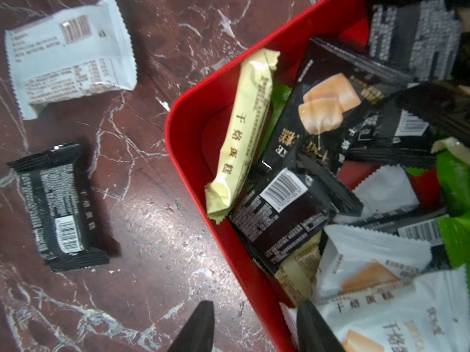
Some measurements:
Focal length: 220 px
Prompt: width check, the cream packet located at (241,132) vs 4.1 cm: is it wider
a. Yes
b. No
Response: b.

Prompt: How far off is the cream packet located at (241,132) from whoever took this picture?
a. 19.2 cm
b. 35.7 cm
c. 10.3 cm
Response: c.

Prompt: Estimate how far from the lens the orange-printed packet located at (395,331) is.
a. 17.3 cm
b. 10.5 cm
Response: b.

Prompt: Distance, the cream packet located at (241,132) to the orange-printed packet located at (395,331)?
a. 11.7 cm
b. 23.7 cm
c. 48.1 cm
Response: a.

